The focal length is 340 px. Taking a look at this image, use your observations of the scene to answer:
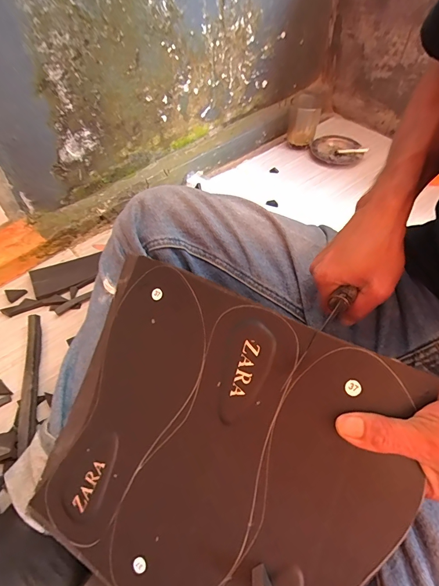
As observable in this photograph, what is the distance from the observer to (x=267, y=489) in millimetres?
247

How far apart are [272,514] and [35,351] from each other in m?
0.389

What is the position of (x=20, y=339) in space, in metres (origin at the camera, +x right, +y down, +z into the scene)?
(-0.297, 0.070, 0.505)

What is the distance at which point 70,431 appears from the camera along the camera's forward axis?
0.314m

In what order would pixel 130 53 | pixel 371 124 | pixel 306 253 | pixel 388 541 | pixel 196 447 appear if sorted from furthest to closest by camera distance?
pixel 371 124
pixel 130 53
pixel 306 253
pixel 196 447
pixel 388 541

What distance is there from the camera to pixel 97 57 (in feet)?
1.700

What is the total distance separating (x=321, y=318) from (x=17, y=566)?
36.1 centimetres

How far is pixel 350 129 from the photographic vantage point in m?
0.872

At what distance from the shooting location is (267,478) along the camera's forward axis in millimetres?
248

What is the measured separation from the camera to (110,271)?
39.9cm

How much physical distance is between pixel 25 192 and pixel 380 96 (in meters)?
0.799

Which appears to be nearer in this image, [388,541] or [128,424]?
[388,541]

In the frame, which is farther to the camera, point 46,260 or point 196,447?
point 46,260

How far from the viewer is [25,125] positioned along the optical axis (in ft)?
1.662

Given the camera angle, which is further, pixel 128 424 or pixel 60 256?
pixel 60 256

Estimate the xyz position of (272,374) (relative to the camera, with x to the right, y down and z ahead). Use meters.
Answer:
(0.040, 0.062, 0.258)

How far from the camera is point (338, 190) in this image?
0.713 meters

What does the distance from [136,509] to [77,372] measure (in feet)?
0.510

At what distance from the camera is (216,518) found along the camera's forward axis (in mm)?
257

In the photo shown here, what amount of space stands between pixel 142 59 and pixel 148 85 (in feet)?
0.132

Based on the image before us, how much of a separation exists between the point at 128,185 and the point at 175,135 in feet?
0.480

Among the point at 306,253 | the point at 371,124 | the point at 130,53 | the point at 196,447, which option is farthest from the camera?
the point at 371,124

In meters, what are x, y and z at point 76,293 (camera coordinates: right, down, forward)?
(-0.233, 0.000, 0.554)
